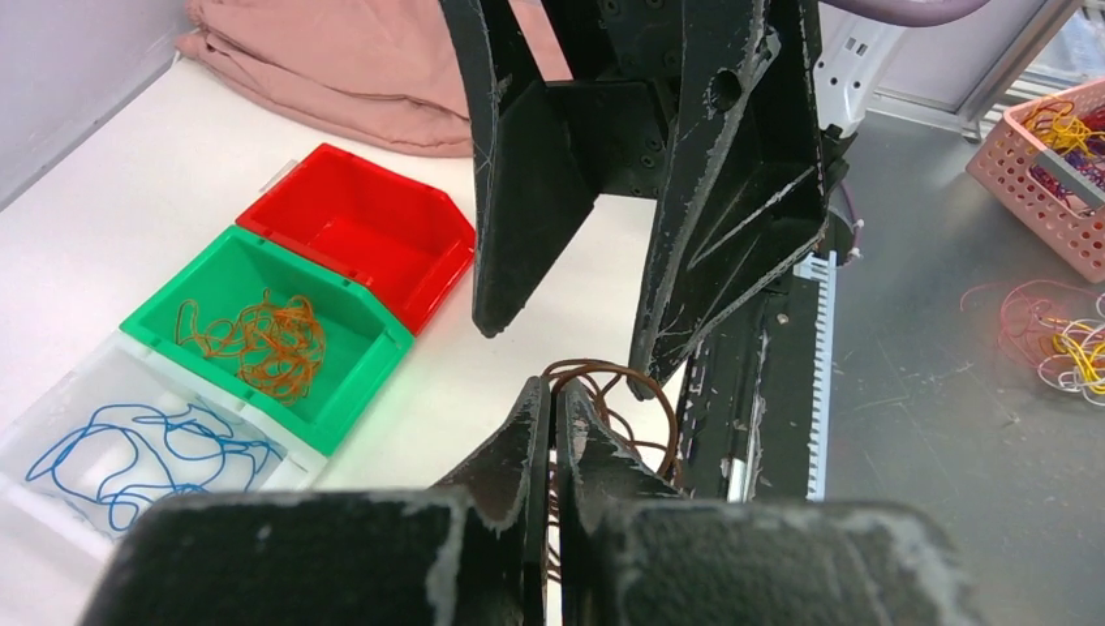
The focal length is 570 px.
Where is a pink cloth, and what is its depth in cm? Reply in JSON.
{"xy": [343, 64], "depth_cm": 69.4}
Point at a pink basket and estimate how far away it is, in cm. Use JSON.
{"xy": [1071, 234], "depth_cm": 61.0}
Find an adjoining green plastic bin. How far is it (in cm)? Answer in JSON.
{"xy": [243, 266], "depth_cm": 49.5}
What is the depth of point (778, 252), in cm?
17.2
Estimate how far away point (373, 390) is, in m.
0.462
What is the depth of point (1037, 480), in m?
0.491
